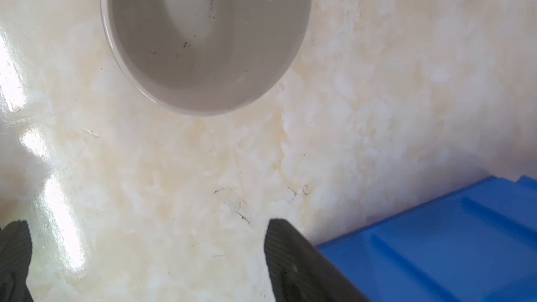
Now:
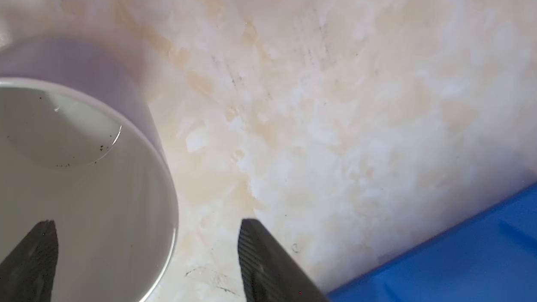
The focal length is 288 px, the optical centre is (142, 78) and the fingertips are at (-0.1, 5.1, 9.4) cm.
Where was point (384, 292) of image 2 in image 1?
[372, 243]
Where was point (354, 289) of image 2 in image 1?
[345, 240]
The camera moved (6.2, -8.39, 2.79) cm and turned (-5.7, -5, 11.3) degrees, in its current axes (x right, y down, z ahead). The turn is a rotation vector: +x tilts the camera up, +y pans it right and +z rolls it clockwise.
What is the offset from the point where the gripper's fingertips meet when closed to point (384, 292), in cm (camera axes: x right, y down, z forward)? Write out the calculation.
In image 1: (372, 243)
Lens distortion: small
With the camera's turn undone = (372, 243) rotated by (5.7, 5, -11.3) degrees = (432, 167)
Shift in y = 167 - 292 = -125 px
Pixels from centre = 167 - 78 = 89 px
Depth = (focal length · move down - pixels from centre · move ahead) / shift = (288 · (-8.39) - 89 · 2.79) / (-125) = (-2416.32 - 248.31) / (-125) = -2664.63 / (-125) = 21.3 cm
Right of the camera ≈ 17.9 cm
Down from the camera ≈ 14.9 cm
Offset = (right, down, depth) - fingertips = (17.9, 14.9, 21.3) - (-0.1, 5.1, 9.4) = (18.0, 9.8, 11.9) cm
Between the fingers? no
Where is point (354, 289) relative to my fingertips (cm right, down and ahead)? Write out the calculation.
In image 1: (345, 240)
Lens distortion: small
With the camera's turn undone = (345, 240) rotated by (5.7, 5, -11.3) degrees = (401, 169)
Shift in y = 169 - 289 = -120 px
Pixels from centre = 169 - 78 = 91 px
Depth = (focal length · move down - pixels from centre · move ahead) / shift = (288 · (-8.39) - 91 · 2.79) / (-120) = (-2416.32 - 253.89) / (-120) = -2670.21 / (-120) = 22.3 cm
Right of the camera ≈ 16.5 cm
Down from the camera ≈ 15.4 cm
Offset = (right, down, depth) - fingertips = (16.5, 15.4, 22.3) - (-0.1, 5.1, 9.4) = (16.6, 10.3, 12.9) cm
Between the fingers? no
